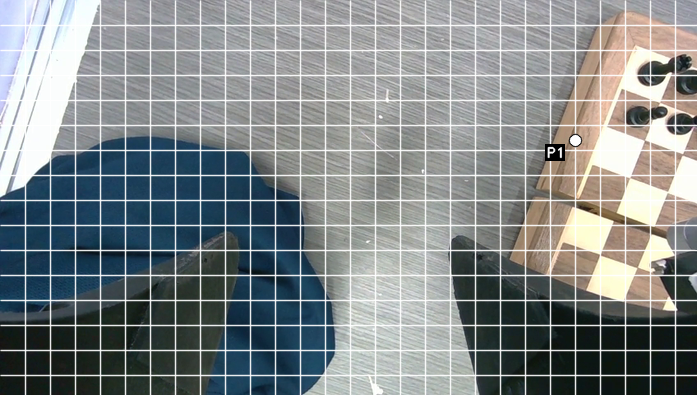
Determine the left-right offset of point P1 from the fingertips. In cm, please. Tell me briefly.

Approximately 17.2 centimeters right.

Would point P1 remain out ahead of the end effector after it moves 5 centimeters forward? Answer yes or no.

Yes.

